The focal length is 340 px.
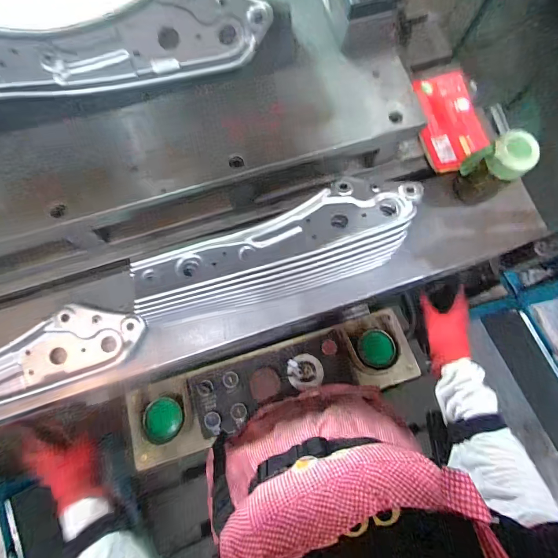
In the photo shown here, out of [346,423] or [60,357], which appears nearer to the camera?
[346,423]

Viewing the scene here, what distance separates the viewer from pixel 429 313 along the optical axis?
0.51 meters

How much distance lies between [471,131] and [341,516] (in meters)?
0.68

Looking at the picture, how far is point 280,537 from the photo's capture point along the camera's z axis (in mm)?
248

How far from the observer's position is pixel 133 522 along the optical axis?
0.58m

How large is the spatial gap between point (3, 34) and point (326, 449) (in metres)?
0.59

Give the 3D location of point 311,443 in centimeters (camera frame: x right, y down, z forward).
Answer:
(3.9, 19.6, 40.6)

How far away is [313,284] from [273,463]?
10.73 inches

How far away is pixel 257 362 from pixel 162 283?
0.868 ft

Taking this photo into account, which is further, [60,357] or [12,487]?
[12,487]

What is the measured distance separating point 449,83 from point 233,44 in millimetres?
449

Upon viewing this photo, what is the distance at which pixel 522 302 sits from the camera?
34.09 inches

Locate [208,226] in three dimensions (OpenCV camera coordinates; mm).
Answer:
(-127, -94, 612)

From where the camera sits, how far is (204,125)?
1.777ft

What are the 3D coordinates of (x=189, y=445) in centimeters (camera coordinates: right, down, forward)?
(-16.7, 30.9, 63.4)

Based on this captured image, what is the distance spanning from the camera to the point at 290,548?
0.782ft

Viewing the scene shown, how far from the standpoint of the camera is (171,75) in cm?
47.1

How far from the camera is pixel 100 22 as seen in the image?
395 millimetres

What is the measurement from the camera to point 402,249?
0.60 m

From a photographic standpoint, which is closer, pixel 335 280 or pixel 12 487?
pixel 335 280

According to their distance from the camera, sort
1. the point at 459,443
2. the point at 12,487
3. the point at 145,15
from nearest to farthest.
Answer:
the point at 145,15
the point at 459,443
the point at 12,487

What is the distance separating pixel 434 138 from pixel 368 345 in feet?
1.36

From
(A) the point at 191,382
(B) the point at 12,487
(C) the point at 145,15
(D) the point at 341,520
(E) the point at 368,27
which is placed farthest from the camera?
(B) the point at 12,487
